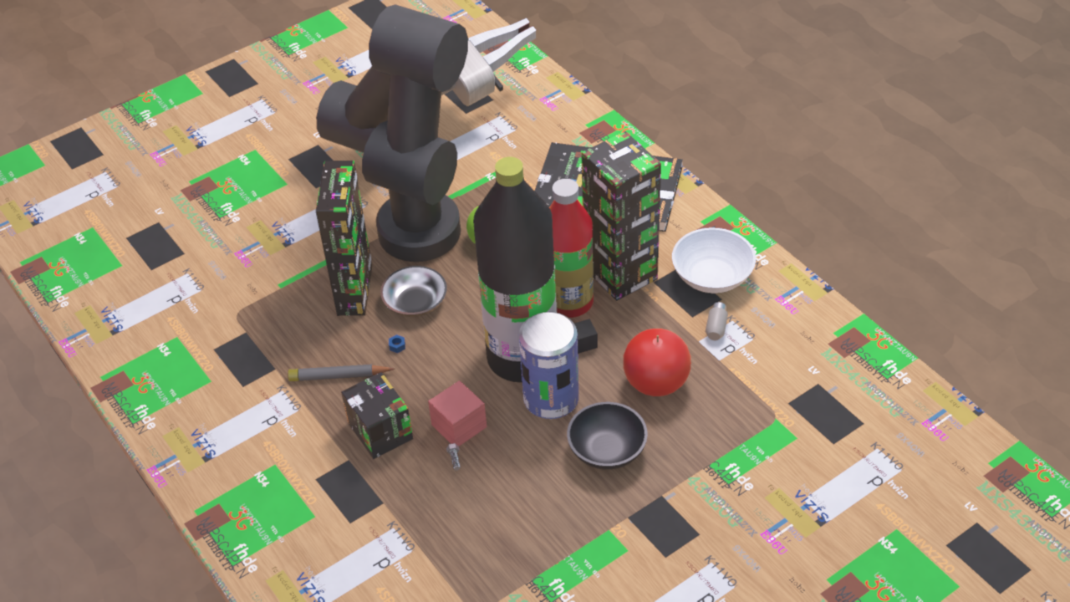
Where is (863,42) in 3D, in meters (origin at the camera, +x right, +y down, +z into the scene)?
(0.732, -0.576, 3.315)

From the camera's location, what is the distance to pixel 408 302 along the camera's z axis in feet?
6.186

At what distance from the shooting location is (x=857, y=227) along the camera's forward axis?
2.923 meters

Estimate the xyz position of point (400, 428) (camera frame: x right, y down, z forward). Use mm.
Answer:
(-155, 147, 1716)

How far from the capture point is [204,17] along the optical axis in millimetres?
3475

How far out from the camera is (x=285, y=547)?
1.649 meters

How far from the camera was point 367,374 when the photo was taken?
180.1cm

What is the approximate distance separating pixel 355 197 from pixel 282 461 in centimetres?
33.1

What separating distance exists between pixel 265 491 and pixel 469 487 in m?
0.234

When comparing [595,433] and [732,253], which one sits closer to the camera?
[595,433]

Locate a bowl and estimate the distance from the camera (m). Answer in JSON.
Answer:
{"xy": [713, 259], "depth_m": 1.915}

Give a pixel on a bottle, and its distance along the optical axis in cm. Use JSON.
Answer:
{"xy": [572, 251], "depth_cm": 177.5}

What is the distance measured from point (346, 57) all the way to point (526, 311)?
27.89 inches

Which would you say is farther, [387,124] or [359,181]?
[359,181]

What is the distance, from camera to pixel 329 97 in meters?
1.977

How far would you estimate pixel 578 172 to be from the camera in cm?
201.6

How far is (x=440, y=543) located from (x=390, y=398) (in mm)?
180

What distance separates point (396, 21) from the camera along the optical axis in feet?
5.810

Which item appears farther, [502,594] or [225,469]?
[225,469]
